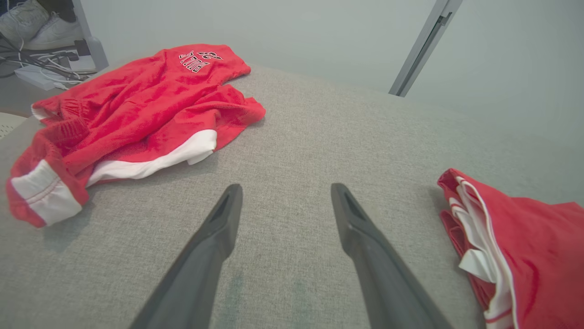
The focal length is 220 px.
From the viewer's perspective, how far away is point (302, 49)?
25.13 inches

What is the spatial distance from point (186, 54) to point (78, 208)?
0.285m

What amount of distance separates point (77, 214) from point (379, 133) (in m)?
0.330

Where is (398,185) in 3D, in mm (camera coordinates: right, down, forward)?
(116, 12, 241)

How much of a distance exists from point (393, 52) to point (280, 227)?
2.189 ft

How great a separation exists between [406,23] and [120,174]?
0.723 metres

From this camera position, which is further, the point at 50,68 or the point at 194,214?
the point at 50,68

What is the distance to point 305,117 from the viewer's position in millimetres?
297

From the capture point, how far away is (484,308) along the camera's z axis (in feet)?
0.575

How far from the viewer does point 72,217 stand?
0.167 metres

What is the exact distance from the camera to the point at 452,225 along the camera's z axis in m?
0.217

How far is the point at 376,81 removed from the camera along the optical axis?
69.5 centimetres

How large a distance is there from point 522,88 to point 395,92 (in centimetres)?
40.4

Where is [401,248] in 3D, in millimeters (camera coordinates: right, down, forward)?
(98, 65, 197)

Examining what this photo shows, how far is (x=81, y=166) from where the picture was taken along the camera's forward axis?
16.3 cm

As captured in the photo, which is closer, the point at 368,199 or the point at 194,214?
the point at 194,214

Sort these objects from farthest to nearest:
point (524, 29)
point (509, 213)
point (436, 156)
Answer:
1. point (524, 29)
2. point (436, 156)
3. point (509, 213)

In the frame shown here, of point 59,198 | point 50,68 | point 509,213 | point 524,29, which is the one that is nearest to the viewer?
point 59,198

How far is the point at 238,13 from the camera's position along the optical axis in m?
0.582

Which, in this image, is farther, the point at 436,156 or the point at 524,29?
the point at 524,29

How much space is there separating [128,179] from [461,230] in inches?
12.27

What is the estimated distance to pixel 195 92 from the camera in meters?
0.254

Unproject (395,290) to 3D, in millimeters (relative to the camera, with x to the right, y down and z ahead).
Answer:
(27, 30, 57)
